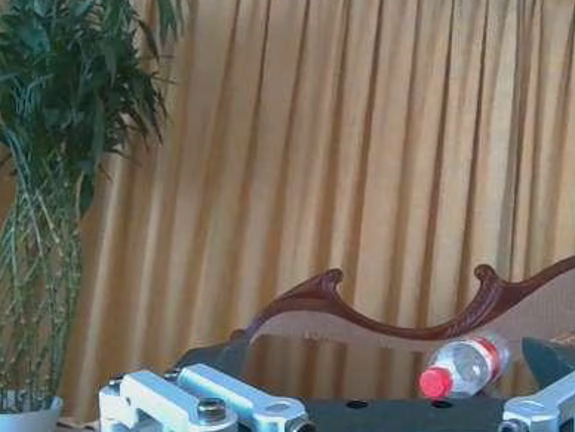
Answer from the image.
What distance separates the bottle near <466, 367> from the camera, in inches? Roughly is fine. Maybe 26in.
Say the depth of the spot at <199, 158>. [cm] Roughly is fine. Somewhere near 276cm.
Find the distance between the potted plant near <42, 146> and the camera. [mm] About 2049mm from the camera.
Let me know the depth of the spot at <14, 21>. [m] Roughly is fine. Around 2.02m.
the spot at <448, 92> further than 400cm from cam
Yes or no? no
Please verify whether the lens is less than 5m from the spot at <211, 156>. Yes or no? yes
